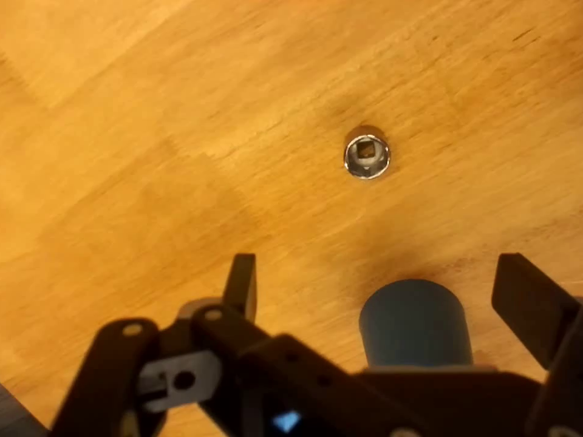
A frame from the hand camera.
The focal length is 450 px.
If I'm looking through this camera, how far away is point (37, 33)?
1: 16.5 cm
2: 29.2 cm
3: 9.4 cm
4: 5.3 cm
2

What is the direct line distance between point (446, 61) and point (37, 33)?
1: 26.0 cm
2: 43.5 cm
1

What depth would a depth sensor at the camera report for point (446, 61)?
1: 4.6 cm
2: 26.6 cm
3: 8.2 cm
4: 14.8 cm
2

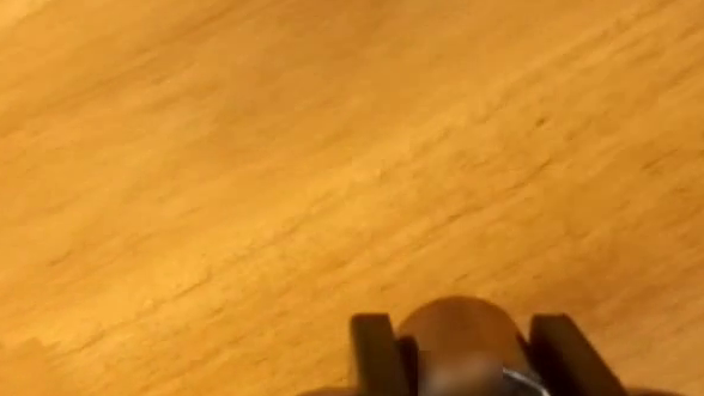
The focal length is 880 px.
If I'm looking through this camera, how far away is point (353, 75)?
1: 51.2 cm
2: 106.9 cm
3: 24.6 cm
3

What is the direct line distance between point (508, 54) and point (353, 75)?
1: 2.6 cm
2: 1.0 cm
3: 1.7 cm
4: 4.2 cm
4

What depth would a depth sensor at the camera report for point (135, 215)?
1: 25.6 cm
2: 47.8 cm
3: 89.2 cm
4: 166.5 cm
1

